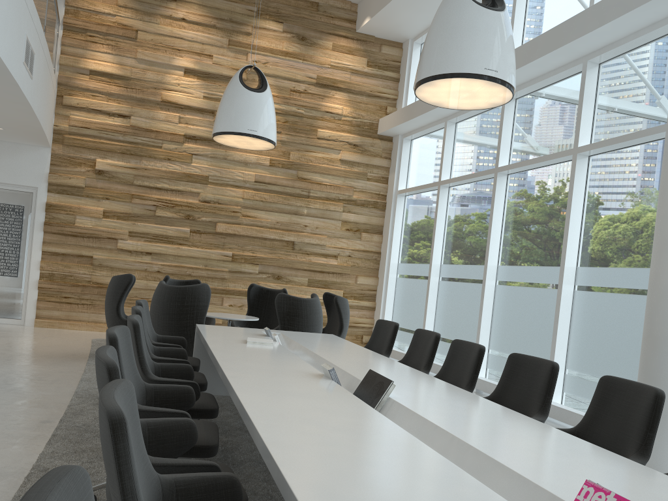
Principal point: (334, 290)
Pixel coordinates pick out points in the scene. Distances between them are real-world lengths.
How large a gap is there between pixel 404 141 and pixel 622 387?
28.7 feet

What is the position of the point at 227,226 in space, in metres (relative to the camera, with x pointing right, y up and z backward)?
(-1.97, 1.18, -10.71)

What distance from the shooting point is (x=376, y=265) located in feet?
37.8

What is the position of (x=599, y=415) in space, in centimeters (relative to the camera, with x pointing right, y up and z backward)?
(149, -70, -324)

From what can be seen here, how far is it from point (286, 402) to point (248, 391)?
25 cm

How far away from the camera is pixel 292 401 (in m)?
2.81

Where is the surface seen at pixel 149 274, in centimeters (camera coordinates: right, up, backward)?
(-333, 29, -1045)

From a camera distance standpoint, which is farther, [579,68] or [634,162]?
[579,68]

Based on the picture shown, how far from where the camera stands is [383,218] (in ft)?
37.8

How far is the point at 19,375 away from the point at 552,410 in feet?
19.0

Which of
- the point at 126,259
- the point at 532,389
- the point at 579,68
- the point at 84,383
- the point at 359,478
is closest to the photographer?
the point at 359,478

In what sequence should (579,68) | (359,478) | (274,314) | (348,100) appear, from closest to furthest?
(359,478)
(579,68)
(274,314)
(348,100)

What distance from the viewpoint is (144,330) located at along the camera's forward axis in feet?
14.5

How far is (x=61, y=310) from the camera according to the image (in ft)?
33.1

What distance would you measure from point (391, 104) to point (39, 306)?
7.52 metres

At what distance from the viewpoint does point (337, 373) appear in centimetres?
402

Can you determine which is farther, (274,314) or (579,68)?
(274,314)

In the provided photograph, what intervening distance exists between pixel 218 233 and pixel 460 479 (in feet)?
30.6

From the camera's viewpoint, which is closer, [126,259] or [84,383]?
[84,383]

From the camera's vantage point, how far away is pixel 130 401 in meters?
1.78

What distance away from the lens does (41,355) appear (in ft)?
24.3

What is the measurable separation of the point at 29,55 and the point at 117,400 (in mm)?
6631

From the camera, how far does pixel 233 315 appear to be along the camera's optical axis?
8.12 m
